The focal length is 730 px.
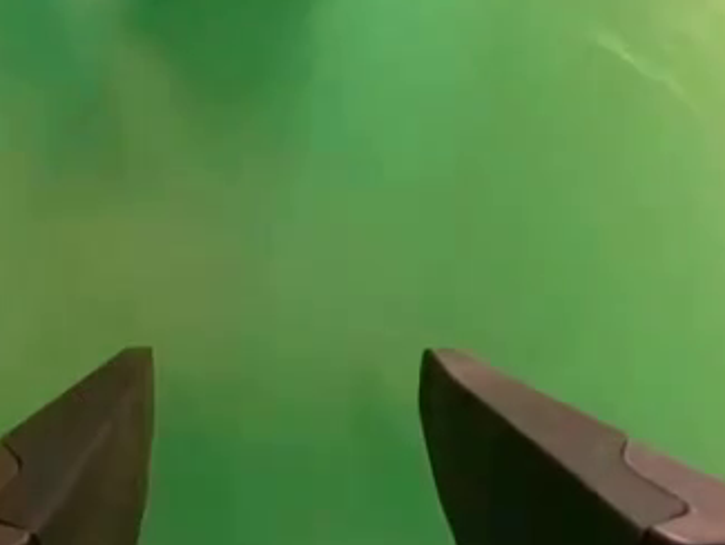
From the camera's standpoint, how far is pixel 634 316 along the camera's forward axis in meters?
0.148

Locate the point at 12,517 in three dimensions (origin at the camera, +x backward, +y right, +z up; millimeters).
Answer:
(-56, -29, -20)

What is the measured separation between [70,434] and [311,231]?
0.249ft

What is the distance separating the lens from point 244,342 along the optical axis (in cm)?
13.4

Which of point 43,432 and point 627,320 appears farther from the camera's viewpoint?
point 627,320

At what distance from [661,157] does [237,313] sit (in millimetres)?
90

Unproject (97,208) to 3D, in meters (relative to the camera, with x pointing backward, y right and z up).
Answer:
(-0.135, -0.052, 0.012)

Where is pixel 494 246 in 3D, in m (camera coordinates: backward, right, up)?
(-0.146, 0.024, 0.005)

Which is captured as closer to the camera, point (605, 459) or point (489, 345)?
point (605, 459)

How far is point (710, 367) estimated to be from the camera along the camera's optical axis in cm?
14.8

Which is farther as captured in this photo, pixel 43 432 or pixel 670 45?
pixel 670 45

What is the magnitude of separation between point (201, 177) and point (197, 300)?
0.024 metres

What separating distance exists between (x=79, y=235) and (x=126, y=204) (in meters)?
0.011

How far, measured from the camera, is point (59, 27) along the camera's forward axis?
0.463 ft

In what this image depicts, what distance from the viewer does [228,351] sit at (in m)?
0.134

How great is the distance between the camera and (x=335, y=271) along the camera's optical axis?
0.140 meters

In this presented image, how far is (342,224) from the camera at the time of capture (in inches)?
5.60

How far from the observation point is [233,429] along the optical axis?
13.1 centimetres

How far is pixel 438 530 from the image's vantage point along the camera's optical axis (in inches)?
5.25

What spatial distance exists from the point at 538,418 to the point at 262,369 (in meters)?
0.061

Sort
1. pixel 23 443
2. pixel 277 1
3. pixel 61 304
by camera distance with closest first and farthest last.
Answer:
pixel 23 443
pixel 61 304
pixel 277 1

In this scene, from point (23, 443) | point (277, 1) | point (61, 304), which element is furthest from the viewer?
point (277, 1)

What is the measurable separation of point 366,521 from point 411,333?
0.114ft
